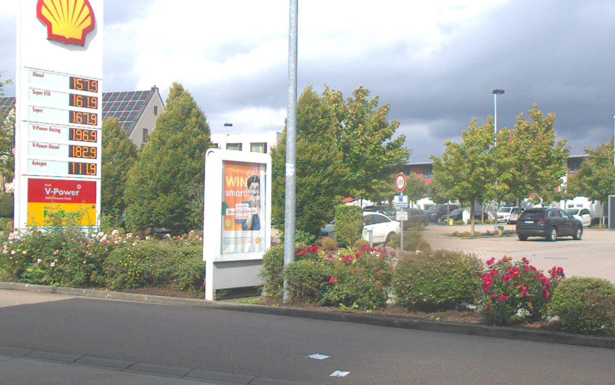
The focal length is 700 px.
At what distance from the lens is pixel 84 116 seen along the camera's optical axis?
709 inches

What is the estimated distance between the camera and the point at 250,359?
763cm

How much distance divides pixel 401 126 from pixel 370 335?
23.1m

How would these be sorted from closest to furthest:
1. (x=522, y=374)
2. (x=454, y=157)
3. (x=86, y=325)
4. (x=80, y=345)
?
(x=522, y=374)
(x=80, y=345)
(x=86, y=325)
(x=454, y=157)

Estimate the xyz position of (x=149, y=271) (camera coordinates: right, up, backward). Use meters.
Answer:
(-3.03, -1.45, -13.57)

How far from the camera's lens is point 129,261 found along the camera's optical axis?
13.5m

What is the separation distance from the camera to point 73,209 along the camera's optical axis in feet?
58.4

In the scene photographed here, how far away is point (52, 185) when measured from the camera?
1740 cm

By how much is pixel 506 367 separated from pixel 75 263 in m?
9.95

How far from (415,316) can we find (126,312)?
4.68 meters

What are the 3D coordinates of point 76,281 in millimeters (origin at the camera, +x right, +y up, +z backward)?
(-4586, -1694, -14155)

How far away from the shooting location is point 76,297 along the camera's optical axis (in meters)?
13.5

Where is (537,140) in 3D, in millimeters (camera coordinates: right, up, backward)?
(13585, 2912, -41026)

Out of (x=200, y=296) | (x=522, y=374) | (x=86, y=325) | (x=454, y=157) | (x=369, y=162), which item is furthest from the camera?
(x=454, y=157)

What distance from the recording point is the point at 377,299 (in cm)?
1066

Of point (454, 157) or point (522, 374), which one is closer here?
point (522, 374)

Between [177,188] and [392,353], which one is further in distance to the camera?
[177,188]

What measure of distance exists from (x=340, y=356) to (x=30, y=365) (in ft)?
10.9

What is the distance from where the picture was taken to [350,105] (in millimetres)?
32698

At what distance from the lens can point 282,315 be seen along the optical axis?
10.9 m

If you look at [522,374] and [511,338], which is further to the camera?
[511,338]

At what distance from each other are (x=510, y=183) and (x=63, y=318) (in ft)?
115

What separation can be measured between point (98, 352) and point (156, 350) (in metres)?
0.65
